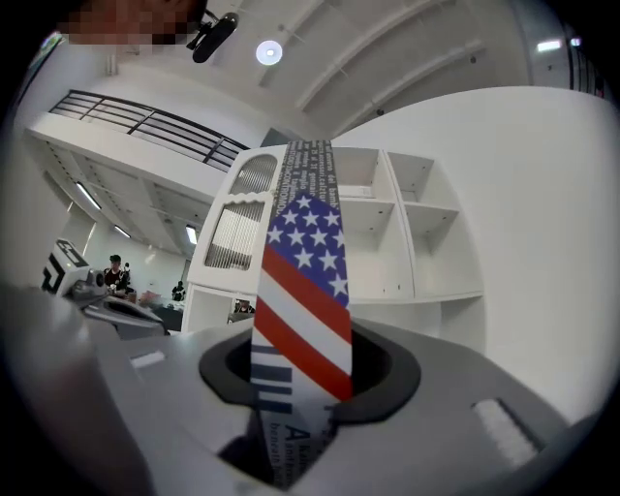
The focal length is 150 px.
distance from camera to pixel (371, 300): 35.3 cm.
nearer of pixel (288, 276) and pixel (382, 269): Pixel (288, 276).
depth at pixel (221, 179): 177.5 cm.
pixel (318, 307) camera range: 6.4 cm.
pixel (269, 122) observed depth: 275.3 cm.
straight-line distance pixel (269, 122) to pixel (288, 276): 404.5 cm.
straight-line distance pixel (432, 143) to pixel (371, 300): 99.0 cm.
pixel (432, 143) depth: 62.4 cm.
